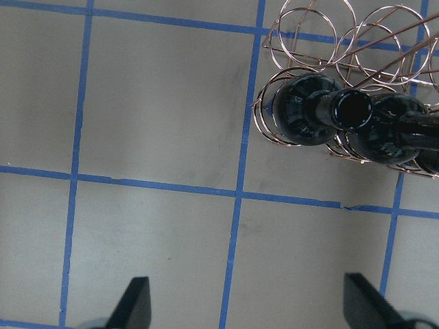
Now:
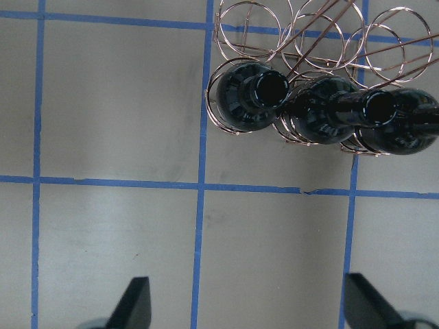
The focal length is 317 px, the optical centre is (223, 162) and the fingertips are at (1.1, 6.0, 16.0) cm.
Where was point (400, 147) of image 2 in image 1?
out of view
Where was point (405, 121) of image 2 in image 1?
out of view
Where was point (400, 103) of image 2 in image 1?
out of view
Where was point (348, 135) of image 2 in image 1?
[411, 157]
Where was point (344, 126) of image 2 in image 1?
[410, 148]
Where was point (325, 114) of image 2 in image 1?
[394, 134]
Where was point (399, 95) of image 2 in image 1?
out of view
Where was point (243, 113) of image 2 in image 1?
[302, 126]
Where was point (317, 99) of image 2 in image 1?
[383, 117]
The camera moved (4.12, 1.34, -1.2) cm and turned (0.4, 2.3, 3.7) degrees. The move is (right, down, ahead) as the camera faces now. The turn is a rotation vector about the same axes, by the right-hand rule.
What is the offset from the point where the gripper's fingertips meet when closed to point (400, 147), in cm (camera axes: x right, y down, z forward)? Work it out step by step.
In image 1: out of view, so can't triangulate
Estimated depth: about 33.3 cm
Right of the camera = (x - centre x) * depth / focal length = (400 - 223) * 33.3 / 317 = 18.6 cm
Down from the camera = (y - centre y) * depth / focal length = (147 - 162) * 33.3 / 317 = -1.6 cm
Offset = (right, down, depth) - fingertips = (18.6, -1.6, 33.3) - (1.1, 6.0, 16.0) = (17.5, -7.6, 17.3) cm
Would the fingertips close on that exact spot? no
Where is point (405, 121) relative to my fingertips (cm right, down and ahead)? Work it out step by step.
In image 1: out of view, so can't triangulate
Estimated depth: about 32.0 cm
Right of the camera = (x - centre x) * depth / focal length = (405 - 223) * 32.0 / 317 = 18.4 cm
Down from the camera = (y - centre y) * depth / focal length = (121 - 162) * 32.0 / 317 = -4.1 cm
Offset = (right, down, depth) - fingertips = (18.4, -4.1, 32.0) - (1.1, 6.0, 16.0) = (17.3, -10.1, 16.0) cm
Would the fingertips close on that exact spot? no
